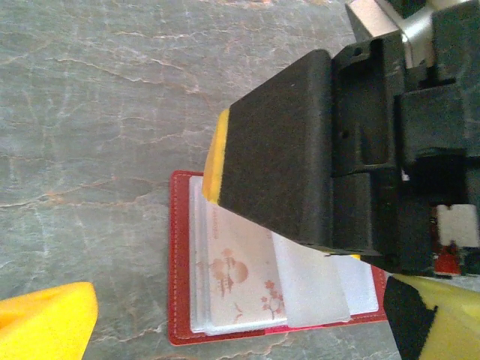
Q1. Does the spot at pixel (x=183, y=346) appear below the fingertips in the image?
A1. yes

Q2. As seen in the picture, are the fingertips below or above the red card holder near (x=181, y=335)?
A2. above

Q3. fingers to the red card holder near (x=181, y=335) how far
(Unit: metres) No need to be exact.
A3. 0.10

